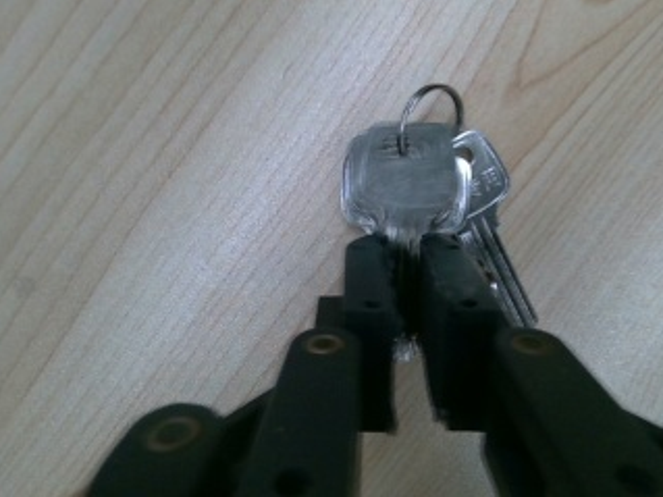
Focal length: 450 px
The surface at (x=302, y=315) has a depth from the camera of 11 centimetres.
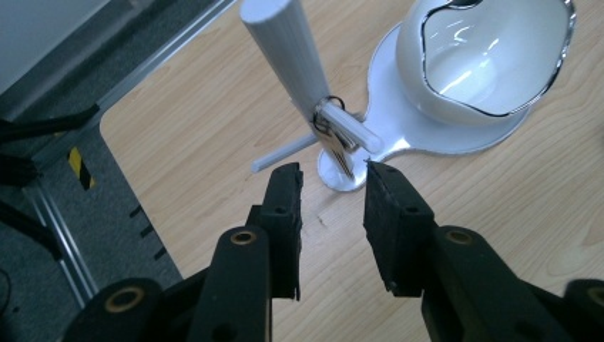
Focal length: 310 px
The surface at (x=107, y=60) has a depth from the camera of 119 centimetres.
